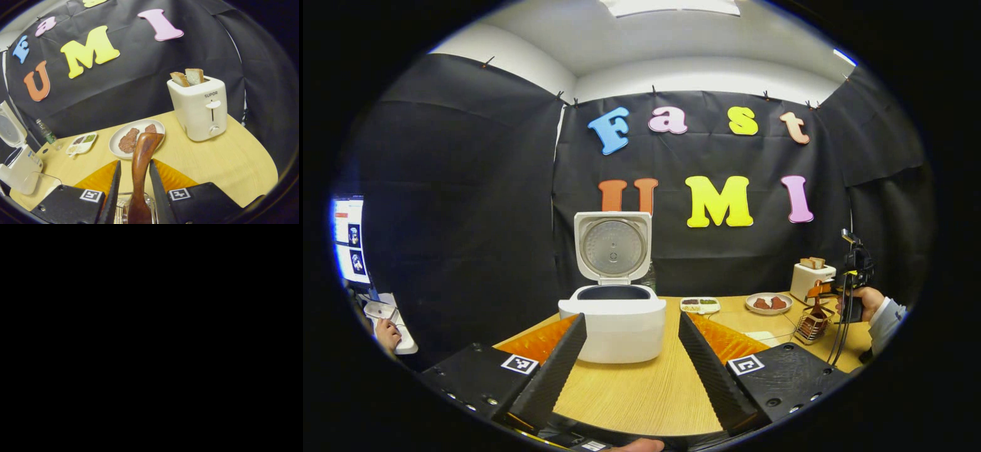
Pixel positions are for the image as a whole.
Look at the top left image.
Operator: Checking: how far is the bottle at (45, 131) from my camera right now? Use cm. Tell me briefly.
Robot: The camera is separated from the bottle at (45, 131) by 41.0 centimetres.
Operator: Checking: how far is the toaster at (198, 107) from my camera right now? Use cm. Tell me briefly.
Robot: The camera is separated from the toaster at (198, 107) by 24.1 centimetres.
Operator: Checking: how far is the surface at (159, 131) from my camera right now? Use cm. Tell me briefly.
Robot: The camera is separated from the surface at (159, 131) by 38.8 centimetres.
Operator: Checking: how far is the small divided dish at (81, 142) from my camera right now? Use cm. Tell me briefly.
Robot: The camera is separated from the small divided dish at (81, 142) by 45.7 centimetres.
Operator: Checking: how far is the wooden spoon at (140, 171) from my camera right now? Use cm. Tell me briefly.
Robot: The camera is separated from the wooden spoon at (140, 171) by 11.5 centimetres.
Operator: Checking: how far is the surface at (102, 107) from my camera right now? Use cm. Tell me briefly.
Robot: The camera is separated from the surface at (102, 107) by 64.4 centimetres.
